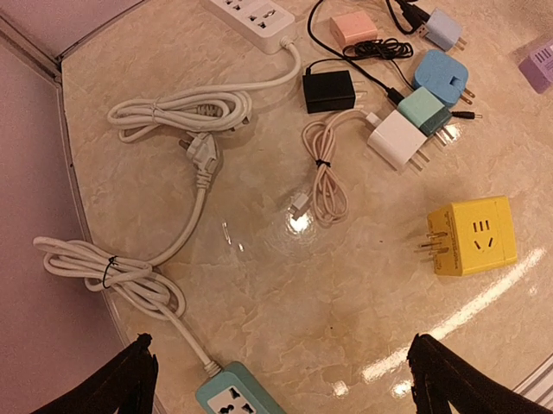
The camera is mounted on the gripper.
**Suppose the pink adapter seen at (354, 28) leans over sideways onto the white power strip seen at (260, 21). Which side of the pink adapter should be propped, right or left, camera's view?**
left

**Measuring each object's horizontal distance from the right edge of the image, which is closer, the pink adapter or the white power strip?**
the pink adapter

